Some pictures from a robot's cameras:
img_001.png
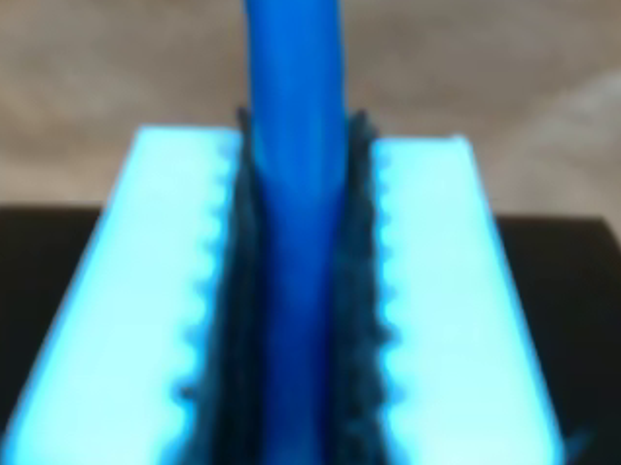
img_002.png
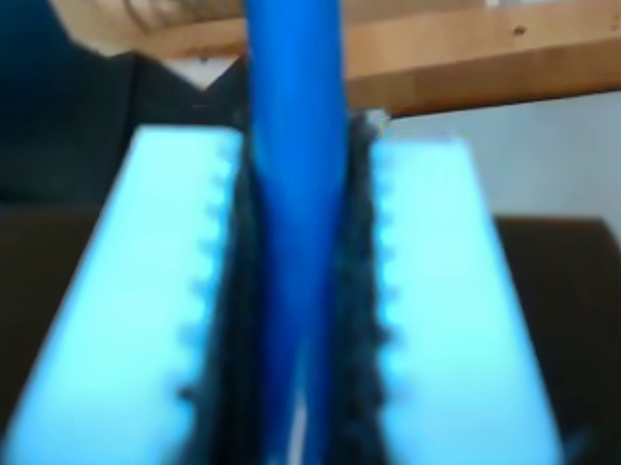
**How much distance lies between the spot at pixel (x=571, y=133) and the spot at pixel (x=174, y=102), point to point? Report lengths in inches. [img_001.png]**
About 5.9 inches, straight-line.

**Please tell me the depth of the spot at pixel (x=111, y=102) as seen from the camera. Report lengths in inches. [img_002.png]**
It's 51.6 inches away.

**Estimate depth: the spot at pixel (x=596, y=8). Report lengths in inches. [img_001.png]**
The depth is 16.2 inches.

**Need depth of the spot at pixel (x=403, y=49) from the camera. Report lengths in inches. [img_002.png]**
Estimated at 31.0 inches.

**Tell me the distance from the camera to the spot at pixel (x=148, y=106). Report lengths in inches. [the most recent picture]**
55.0 inches.

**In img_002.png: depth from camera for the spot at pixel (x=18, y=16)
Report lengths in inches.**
That's 51.1 inches.

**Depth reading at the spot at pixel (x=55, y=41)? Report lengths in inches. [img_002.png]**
Its depth is about 49.9 inches.

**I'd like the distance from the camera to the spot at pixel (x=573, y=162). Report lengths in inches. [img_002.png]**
81.8 inches from the camera.

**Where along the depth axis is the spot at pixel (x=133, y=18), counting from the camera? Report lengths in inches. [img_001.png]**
The depth is 15.5 inches.

